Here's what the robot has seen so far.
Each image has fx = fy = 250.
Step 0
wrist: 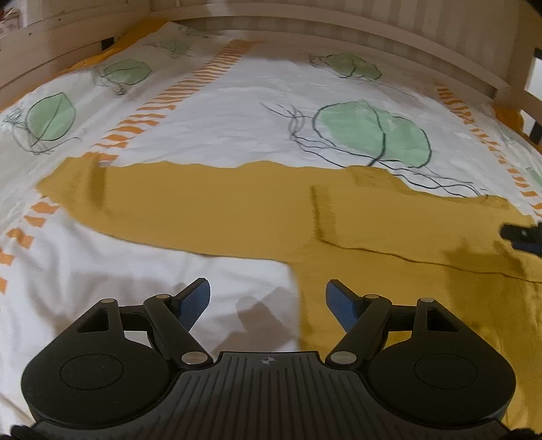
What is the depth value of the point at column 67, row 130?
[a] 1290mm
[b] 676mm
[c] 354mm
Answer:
[c] 354mm
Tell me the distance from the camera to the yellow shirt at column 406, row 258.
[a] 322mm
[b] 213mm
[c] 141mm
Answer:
[b] 213mm
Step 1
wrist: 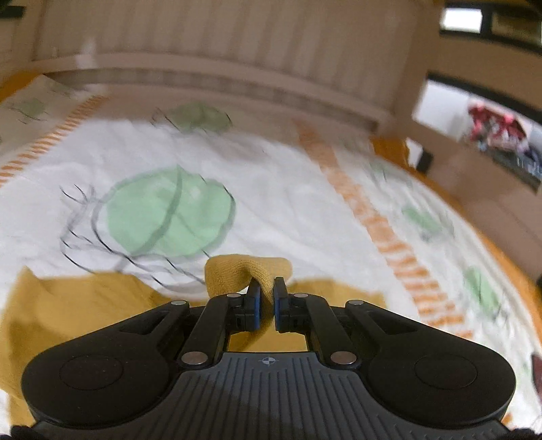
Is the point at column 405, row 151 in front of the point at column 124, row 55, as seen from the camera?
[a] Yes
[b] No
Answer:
[b] No
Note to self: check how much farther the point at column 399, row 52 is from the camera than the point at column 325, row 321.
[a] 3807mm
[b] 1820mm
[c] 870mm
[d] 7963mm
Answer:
[c] 870mm
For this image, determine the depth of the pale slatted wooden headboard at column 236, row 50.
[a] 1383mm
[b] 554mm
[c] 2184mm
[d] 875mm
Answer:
[d] 875mm
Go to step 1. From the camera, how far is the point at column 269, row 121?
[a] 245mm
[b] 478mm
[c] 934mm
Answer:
[c] 934mm
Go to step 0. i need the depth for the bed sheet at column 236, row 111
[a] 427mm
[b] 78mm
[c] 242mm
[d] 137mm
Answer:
[a] 427mm
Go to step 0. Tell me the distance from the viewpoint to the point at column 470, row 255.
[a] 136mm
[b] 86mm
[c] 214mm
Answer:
[c] 214mm
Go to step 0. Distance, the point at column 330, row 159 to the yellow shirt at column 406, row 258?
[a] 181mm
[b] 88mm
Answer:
[a] 181mm
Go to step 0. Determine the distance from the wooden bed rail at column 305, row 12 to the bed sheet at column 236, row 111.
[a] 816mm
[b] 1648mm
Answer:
[a] 816mm
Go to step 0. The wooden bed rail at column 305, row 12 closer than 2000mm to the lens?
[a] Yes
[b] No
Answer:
[a] Yes
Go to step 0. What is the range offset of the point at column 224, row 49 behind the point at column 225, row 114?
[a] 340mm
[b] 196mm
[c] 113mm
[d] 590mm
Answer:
[a] 340mm
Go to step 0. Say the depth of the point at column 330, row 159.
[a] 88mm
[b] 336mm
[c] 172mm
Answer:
[b] 336mm
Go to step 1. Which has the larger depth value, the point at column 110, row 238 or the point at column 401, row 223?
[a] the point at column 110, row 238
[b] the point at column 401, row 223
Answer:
[b] the point at column 401, row 223
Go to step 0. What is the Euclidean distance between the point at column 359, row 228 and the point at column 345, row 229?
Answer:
15mm
